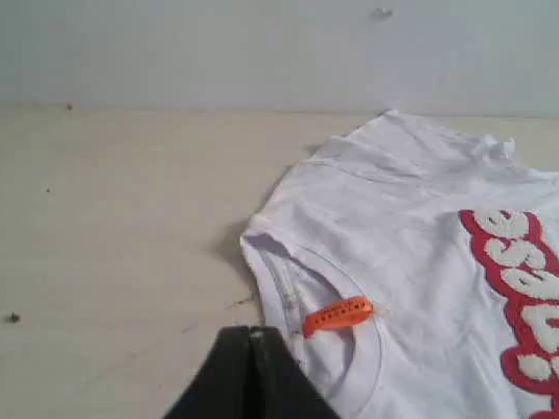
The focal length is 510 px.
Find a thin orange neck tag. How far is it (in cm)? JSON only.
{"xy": [347, 312], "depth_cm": 35.5}
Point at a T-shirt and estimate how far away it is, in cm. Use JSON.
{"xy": [414, 214], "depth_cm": 48.3}
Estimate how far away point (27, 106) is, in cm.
69.2
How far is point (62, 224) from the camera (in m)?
0.470
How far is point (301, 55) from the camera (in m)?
0.634
